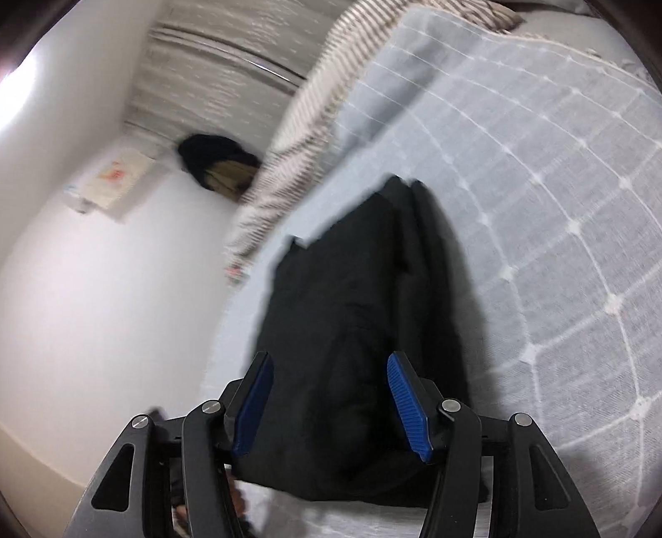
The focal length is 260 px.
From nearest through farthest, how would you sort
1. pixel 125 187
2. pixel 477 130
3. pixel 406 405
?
pixel 406 405, pixel 477 130, pixel 125 187

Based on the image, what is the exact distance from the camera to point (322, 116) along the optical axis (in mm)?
686

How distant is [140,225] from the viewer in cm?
172.8

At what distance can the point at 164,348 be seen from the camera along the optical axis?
1.430 m

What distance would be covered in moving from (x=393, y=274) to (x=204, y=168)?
8.351 ft

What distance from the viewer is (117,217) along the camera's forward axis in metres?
1.602

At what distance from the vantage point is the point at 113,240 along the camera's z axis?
1508 mm

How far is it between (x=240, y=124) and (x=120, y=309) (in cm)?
187.6

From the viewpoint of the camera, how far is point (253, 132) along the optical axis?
2108 millimetres

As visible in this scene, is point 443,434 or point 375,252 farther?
point 375,252

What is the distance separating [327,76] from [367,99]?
0.192 m

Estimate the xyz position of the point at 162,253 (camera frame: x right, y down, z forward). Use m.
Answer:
(-1.357, -0.154, 1.770)

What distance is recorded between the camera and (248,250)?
123.9 cm

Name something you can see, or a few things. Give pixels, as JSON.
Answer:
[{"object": "white wall", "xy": [100, 269]}, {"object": "black garment", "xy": [364, 331]}]

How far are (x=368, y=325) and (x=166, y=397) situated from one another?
1.712m

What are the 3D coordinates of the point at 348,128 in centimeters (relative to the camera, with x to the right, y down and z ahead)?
(4.8, -39.3, 64.6)

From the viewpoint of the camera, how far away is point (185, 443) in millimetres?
51

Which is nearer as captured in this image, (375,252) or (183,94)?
(375,252)
